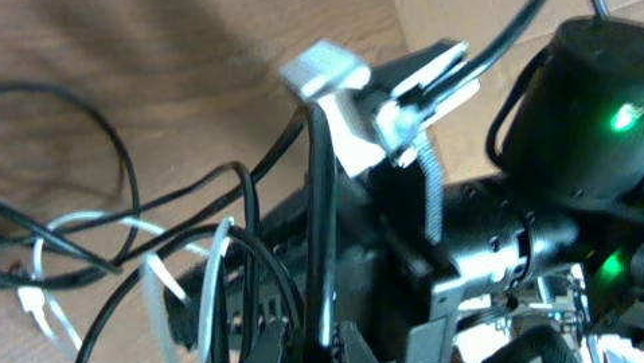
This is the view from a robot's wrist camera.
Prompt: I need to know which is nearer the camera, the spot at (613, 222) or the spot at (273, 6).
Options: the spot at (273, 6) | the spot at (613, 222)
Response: the spot at (613, 222)

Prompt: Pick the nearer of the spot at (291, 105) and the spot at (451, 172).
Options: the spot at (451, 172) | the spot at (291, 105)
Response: the spot at (291, 105)

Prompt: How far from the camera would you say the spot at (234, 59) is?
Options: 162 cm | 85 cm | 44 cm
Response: 44 cm

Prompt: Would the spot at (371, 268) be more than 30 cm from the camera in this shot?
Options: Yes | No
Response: No

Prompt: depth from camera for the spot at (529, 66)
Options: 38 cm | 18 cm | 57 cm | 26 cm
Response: 18 cm

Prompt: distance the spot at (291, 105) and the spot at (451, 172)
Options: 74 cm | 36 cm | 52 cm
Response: 52 cm

